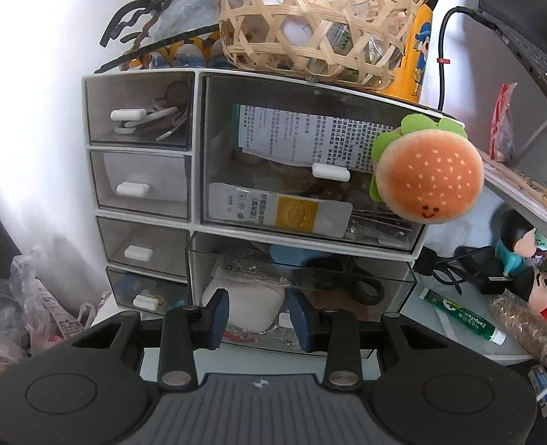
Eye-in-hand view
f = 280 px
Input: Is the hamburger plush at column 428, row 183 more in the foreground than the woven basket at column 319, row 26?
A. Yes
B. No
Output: B.
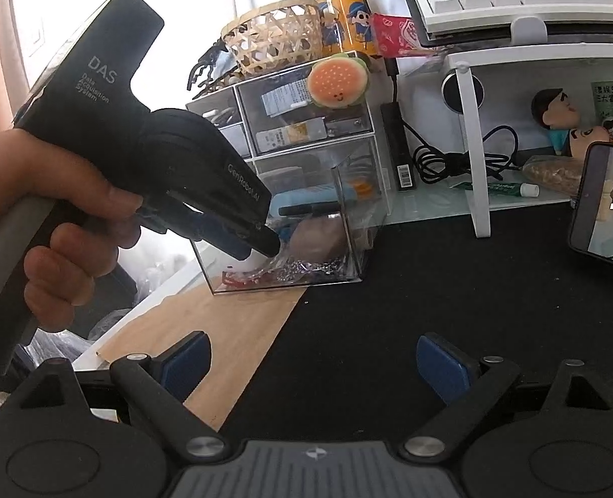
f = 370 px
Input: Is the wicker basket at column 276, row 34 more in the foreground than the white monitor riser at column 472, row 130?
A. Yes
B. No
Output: B.
